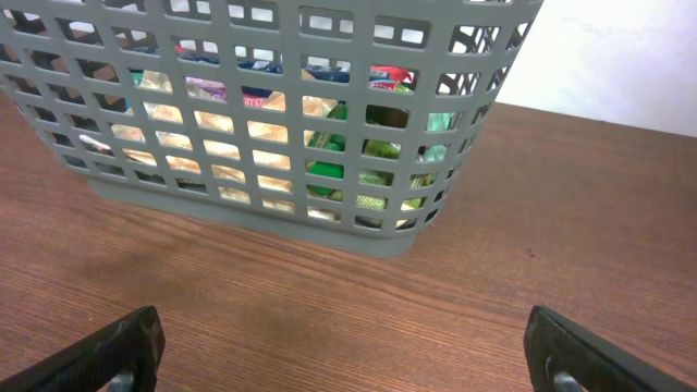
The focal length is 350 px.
Q1. Left of the end effector or right of it, where's the basket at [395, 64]?
A1. Right.

Q2. How deep is the basket relative to the fingertips, in the gripper's pointing direction?
A2. Roughly 0.112 m.

